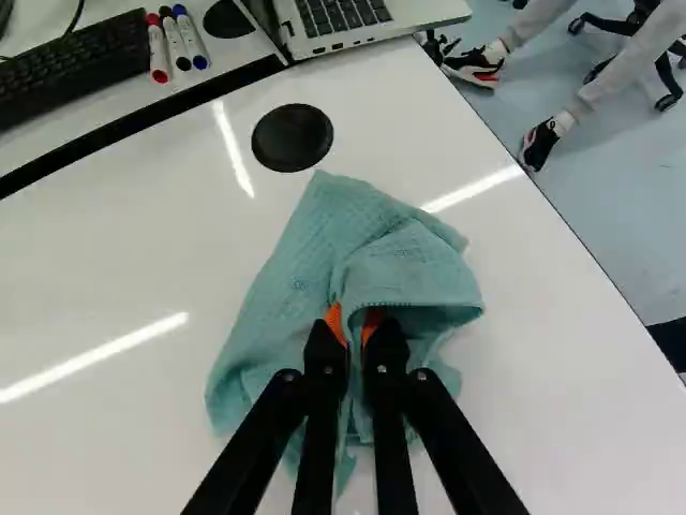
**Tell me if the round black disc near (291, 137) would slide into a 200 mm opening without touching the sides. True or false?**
True

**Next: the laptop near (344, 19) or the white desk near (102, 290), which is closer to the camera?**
The white desk is in front.

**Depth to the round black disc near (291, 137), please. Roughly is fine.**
The round black disc near (291, 137) sits about 277 mm away.

